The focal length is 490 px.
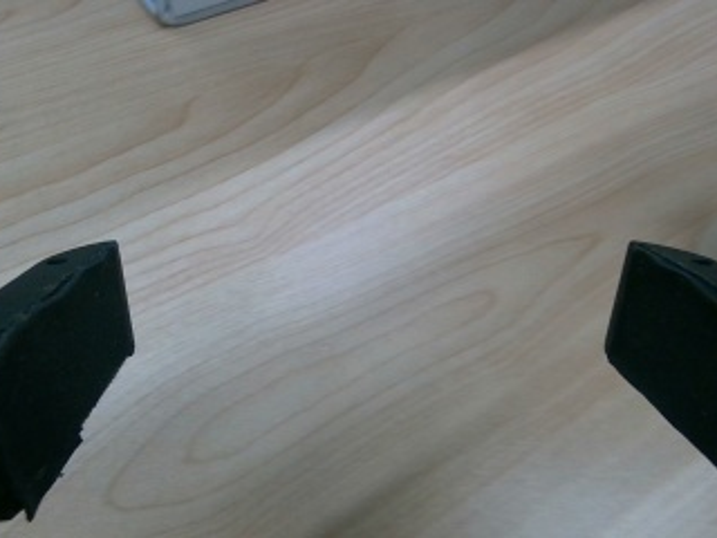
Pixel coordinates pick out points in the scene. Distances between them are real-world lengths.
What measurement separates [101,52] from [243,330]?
0.485 ft

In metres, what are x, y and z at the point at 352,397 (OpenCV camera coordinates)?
(-0.002, 0.036, 0.138)

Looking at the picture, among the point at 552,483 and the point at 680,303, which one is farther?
the point at 552,483

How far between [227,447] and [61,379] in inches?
2.83

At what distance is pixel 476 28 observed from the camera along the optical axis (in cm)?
23.9

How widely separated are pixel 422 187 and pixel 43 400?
0.14 meters

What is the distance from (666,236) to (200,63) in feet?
0.64

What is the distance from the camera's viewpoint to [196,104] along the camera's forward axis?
7.55 inches

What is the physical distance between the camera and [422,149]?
7.52 inches

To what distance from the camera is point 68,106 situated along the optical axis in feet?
0.60

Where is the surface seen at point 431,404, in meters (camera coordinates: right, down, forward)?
(0.020, 0.038, 0.139)

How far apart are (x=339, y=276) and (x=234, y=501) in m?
0.07

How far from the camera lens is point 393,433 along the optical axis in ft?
0.44

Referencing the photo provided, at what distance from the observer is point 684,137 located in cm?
21.1

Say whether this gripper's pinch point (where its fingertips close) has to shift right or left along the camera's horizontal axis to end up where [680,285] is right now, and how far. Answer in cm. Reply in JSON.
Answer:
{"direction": "right", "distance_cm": 4.2}

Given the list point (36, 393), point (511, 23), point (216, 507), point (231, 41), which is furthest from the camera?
point (511, 23)

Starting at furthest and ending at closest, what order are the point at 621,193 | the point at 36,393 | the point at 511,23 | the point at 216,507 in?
the point at 511,23, the point at 621,193, the point at 216,507, the point at 36,393

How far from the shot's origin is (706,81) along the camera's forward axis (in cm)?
23.4

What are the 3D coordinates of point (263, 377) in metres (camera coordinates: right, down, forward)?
(-0.027, 0.031, 0.137)

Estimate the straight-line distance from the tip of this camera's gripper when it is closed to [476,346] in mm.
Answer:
51

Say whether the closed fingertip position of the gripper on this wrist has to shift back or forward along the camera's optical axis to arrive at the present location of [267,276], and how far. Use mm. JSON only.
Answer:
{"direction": "forward", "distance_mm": 41}

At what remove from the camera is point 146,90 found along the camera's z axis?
19.3 cm

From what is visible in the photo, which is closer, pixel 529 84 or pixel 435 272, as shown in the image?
pixel 435 272

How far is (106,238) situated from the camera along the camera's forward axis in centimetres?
15.5

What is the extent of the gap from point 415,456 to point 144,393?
76 millimetres

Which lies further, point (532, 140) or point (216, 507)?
point (532, 140)

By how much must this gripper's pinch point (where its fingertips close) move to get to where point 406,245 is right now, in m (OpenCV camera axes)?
(0.012, -0.014, 0.054)
